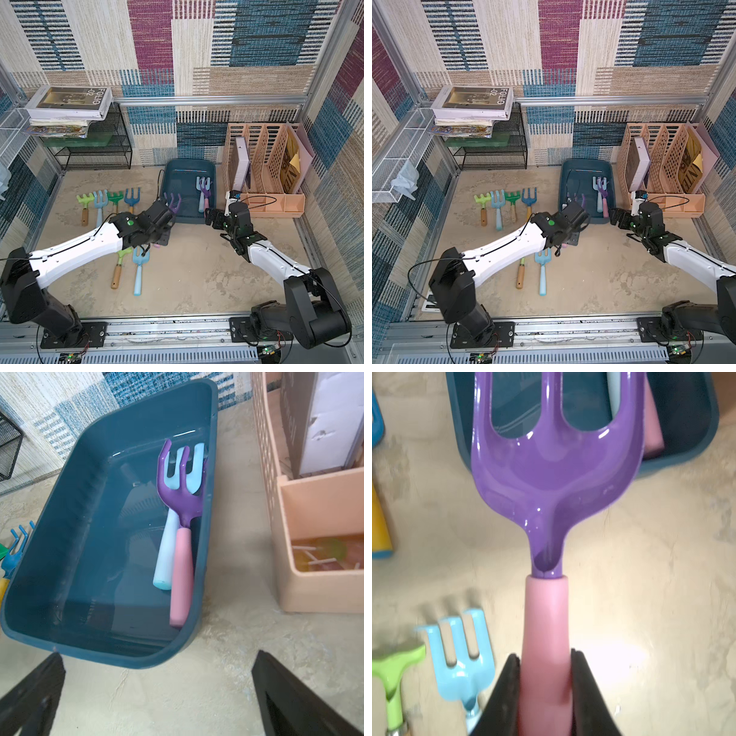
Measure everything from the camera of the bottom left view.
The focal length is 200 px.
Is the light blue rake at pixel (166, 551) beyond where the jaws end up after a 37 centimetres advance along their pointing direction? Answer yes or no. no
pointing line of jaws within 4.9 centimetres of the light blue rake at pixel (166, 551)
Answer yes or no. yes
